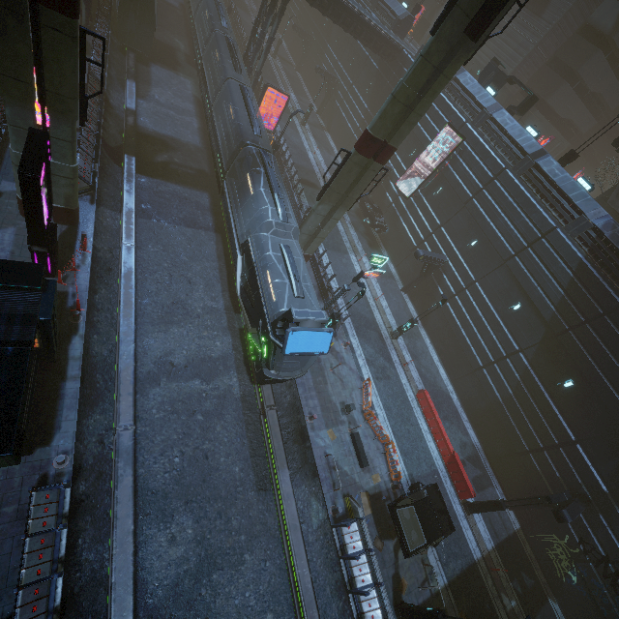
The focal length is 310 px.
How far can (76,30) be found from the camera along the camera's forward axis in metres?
9.97

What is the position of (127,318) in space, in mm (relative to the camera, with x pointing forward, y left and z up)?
(15086, 8887, -448)

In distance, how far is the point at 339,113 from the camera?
3969cm

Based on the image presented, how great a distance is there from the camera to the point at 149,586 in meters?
11.2

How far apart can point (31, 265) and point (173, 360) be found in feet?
24.1

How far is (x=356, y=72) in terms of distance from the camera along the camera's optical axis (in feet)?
124

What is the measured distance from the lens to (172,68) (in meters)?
31.6

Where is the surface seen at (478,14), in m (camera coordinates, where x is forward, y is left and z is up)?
(12.24, -6.68, 11.69)

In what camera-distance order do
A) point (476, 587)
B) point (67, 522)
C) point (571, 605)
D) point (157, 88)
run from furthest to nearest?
1. point (157, 88)
2. point (571, 605)
3. point (476, 587)
4. point (67, 522)

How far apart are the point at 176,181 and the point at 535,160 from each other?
26.0m

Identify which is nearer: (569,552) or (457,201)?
(569,552)

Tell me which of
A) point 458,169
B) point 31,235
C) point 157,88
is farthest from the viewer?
point 157,88

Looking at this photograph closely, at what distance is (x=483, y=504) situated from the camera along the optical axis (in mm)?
18281

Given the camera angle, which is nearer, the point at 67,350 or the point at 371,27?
the point at 67,350

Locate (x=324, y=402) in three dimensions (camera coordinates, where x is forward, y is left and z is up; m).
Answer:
(17.98, -0.87, -5.42)

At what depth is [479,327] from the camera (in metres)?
23.8

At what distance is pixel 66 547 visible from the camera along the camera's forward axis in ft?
32.7

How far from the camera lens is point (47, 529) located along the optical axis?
9539mm

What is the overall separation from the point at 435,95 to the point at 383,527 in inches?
848

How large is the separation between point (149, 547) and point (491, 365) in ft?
75.5

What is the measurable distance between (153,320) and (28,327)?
6.96 meters

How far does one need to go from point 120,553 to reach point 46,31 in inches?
679

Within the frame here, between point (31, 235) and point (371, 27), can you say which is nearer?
point (31, 235)
